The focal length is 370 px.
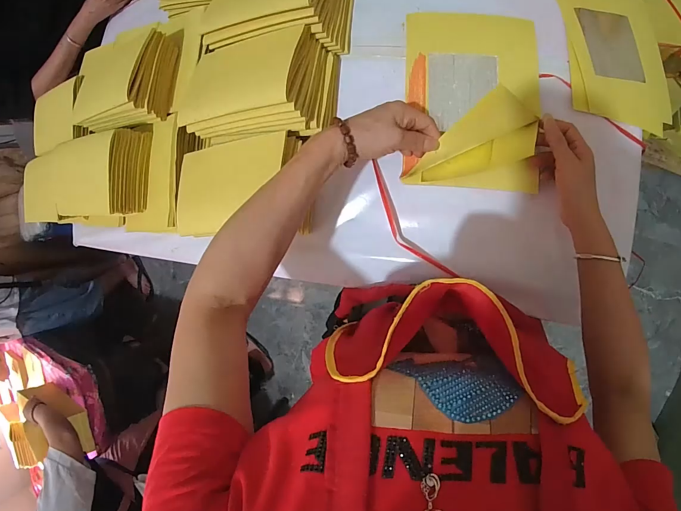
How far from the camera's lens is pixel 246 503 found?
0.164 m

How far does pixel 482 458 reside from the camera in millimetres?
170

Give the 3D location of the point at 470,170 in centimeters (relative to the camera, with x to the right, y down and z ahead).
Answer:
(14.5, -10.0, 39.1)

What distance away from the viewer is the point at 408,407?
0.201m

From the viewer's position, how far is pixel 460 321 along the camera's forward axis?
314 millimetres

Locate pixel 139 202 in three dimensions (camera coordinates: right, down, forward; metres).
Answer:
(-0.287, -0.082, 0.464)

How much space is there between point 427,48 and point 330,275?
31.5 centimetres

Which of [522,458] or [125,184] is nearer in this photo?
[522,458]

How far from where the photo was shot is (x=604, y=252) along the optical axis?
0.298 meters

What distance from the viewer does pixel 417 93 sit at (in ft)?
1.305

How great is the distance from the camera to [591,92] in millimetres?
342

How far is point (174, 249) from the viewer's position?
0.545m

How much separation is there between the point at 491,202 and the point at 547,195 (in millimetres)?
73

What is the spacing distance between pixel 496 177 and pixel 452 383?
0.264 metres

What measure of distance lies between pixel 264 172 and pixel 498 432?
0.349m

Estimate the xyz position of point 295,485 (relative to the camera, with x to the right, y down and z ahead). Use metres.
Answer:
(-0.027, 0.122, 0.169)

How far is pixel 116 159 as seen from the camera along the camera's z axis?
411 millimetres

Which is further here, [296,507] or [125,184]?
[125,184]

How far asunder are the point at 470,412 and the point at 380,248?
26.8 centimetres

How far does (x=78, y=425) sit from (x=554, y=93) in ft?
4.389
